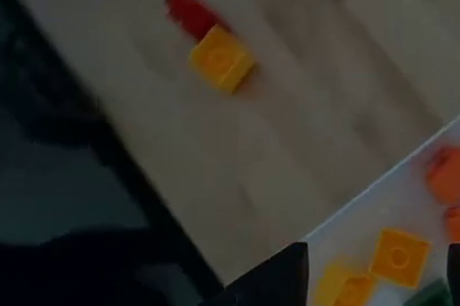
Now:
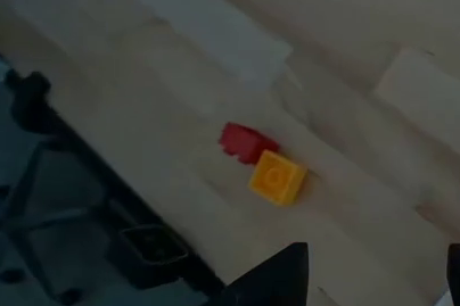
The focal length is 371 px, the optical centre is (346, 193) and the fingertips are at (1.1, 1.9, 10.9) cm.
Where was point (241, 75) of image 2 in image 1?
out of view
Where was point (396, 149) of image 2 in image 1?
[350, 65]
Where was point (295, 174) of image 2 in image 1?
[239, 62]
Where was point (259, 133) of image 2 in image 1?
[210, 6]
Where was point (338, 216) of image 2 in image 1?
[275, 118]
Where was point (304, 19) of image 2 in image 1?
out of view
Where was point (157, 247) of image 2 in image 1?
[64, 99]
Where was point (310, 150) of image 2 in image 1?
[262, 43]
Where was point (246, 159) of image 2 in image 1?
[191, 29]
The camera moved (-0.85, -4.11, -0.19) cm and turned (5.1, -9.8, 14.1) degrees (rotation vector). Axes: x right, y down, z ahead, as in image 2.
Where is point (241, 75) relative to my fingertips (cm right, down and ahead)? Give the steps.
In image 1: out of view, so can't triangulate
Depth by eye ≈ 31.8 cm
Right of the camera = (x - centre x) × depth / focal length = (241 - 346) × 31.8 / 371 = -9.0 cm
Down from the camera = (y - centre y) × depth / focal length = (75 - 193) × 31.8 / 371 = -10.1 cm
From the fingertips = (right, down, depth) - fingertips = (-9.0, -10.1, 31.8) - (1.1, 1.9, 10.9) = (-10.1, -12.0, 20.9) cm
Would closing now pinch that exact spot? no
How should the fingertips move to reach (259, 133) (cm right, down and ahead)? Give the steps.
In image 1: (210, 6)
Lens distortion: small
With the camera's turn undone = (210, 6) rotated by (-5.1, 9.8, -14.1) degrees = (248, 82)
Disparity in y = 82 - 133 = -51 px
Pixels from centre = 82 - 193 = -111 px
Depth = (focal length × move down - pixels from centre × move ahead) / disparity = (371 × (-4.11) - (-111) × (-0.19)) / (-51) = (-1524.81 - 21.09) / (-51) = -1545.9 / (-51) = 30.3 cm
Right of the camera = (x - centre x) × depth / focal length = (259 - 346) × 30.3 / 371 = -7.1 cm
Down from the camera = (y - centre y) × depth / focal length = (133 - 193) × 30.3 / 371 = -4.9 cm
From the fingertips = (right, down, depth) - fingertips = (-7.1, -4.9, 30.3) - (1.1, 1.9, 10.9) = (-8.2, -6.8, 19.4) cm
Would closing now pinch that exact spot? no
